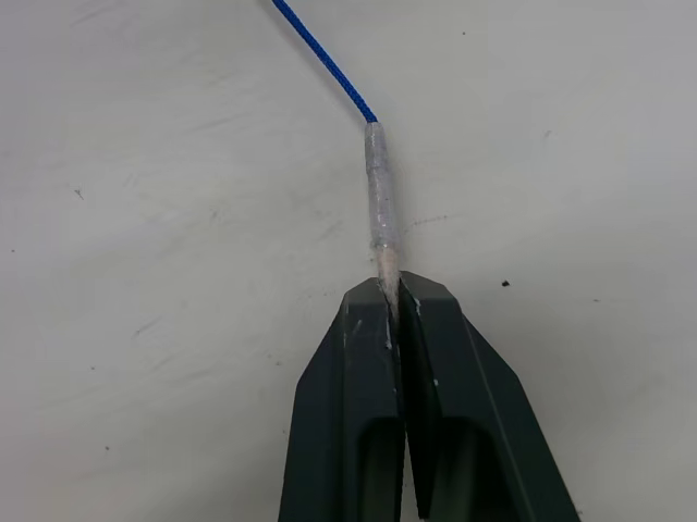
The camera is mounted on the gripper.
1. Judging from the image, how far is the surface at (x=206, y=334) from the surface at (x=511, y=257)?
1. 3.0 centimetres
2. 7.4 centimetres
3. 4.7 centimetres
2. 7.4 centimetres
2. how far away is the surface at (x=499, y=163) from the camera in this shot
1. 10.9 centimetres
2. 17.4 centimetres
1. 10.9 centimetres
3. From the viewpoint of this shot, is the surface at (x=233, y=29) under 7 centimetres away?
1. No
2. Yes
1. No
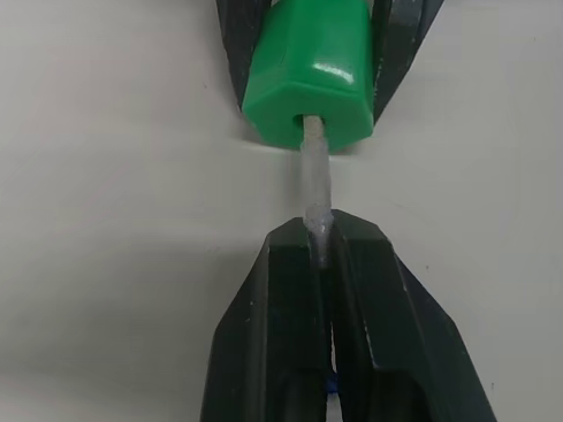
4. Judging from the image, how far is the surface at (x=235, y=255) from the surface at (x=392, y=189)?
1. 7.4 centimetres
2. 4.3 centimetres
2. 4.3 centimetres
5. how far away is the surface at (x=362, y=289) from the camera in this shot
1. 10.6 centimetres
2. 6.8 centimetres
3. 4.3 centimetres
2. 6.8 centimetres
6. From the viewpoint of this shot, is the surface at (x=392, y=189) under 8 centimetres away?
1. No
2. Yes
1. No
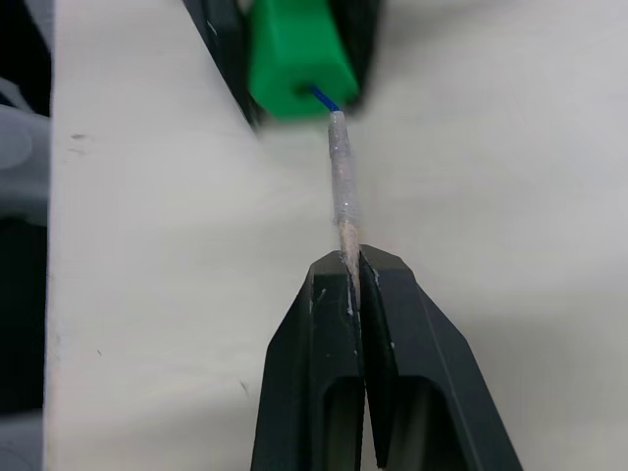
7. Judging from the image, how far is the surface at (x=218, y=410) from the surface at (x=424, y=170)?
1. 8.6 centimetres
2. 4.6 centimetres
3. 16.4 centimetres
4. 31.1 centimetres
1. 8.6 centimetres
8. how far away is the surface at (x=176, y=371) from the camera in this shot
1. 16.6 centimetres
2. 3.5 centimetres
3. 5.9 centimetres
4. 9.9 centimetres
4. 9.9 centimetres
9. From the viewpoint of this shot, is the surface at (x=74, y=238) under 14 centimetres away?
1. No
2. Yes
2. Yes
